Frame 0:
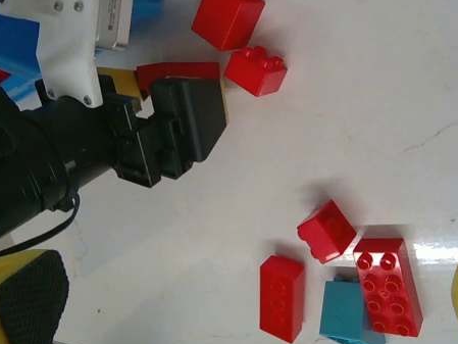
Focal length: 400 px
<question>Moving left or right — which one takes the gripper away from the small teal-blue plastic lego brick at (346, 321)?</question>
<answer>Left.</answer>
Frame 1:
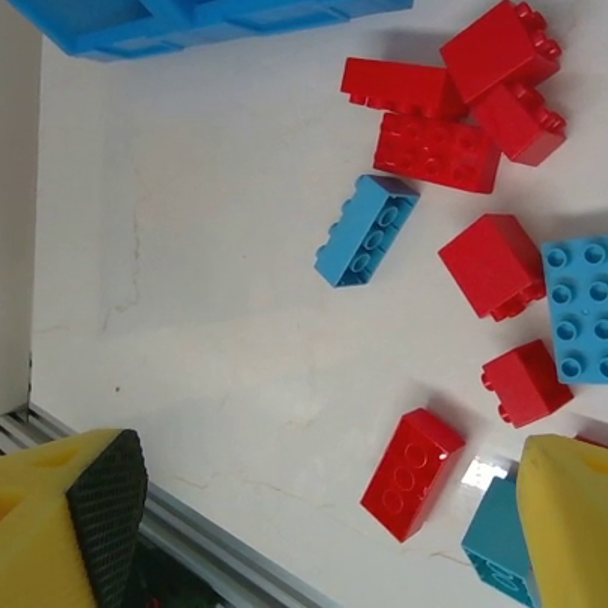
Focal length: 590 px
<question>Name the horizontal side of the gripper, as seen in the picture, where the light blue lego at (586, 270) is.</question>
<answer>Right.</answer>
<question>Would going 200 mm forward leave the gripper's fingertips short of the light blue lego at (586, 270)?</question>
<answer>Nope.</answer>
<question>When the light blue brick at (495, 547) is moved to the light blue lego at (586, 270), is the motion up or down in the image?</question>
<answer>Up.</answer>
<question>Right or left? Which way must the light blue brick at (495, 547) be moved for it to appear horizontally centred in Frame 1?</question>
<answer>Left.</answer>
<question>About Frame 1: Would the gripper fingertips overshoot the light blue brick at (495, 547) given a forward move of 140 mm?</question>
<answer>Yep.</answer>
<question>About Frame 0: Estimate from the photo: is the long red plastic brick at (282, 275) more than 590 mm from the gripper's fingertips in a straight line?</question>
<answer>Nope.</answer>
